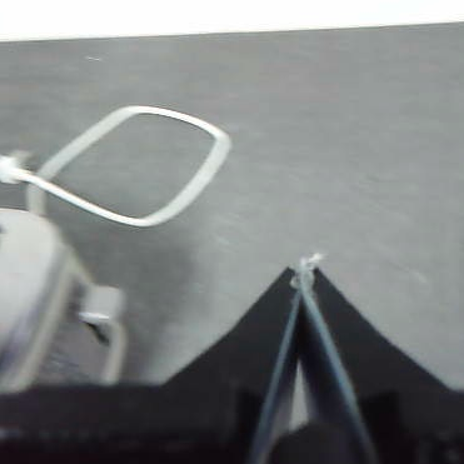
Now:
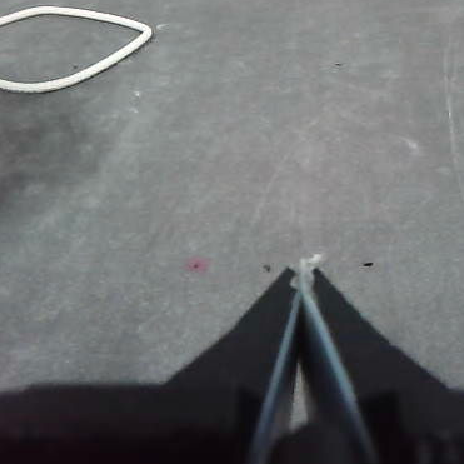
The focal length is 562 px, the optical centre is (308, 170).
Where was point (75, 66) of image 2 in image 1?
[173, 187]
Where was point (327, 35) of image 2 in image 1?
[365, 138]
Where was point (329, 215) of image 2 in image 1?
hidden
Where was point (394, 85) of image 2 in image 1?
[416, 209]
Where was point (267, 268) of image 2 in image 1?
hidden
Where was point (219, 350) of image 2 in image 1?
on the gripper
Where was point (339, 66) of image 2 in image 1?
[374, 183]
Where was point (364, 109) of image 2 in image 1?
[392, 239]
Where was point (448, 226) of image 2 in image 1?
[443, 370]
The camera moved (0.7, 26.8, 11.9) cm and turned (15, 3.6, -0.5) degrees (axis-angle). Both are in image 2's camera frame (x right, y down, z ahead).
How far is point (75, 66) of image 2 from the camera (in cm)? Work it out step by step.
Same point in image 1: (173, 187)
Lens distortion: small
Without the rotation = (173, 187) rotated by (-15, -3.6, 0.5) degrees = (127, 339)
Parallax in y = 339 - 66 = 273 px
Pixels from centre = 339 - 170 = 169 px
Depth = (focal length · move down - pixels from centre · move ahead) / parallax = (562 · 26.8 - 169 · 11.9) / 273 = (15061.6 - 2011.1) / 273 = 13050.5 / 273 = 47.8 cm
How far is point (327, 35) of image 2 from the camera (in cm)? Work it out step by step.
Same point in image 1: (365, 138)
Lens distortion: small
Without the rotation = (365, 138) rotated by (-15, -3.6, 0.5) degrees = (330, 287)
Parallax in y = 287 - 35 = 252 px
Pixels from centre = 287 - 170 = 117 px
Depth = (focal length · move down - pixels from centre · move ahead) / parallax = (562 · 26.8 - 117 · 11.9) / 252 = (15061.6 - 1392.3) / 252 = 13669.3 / 252 = 54.2 cm
